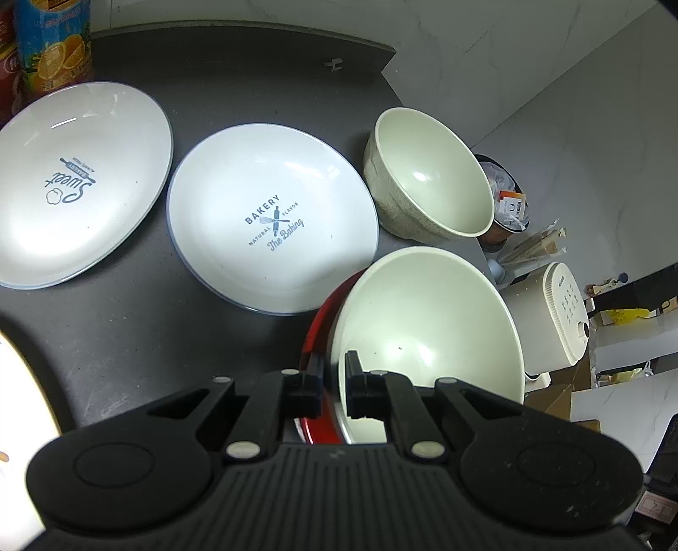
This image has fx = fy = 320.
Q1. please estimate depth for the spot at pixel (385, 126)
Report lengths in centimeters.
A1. 27.5 centimeters

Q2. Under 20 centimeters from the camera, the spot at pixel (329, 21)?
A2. No

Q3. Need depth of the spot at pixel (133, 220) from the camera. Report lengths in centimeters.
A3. 17.9 centimeters

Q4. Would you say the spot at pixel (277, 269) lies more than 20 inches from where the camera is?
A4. No

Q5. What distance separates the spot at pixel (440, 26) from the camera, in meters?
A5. 0.359 meters

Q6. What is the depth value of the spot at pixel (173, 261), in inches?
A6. 8.4 inches

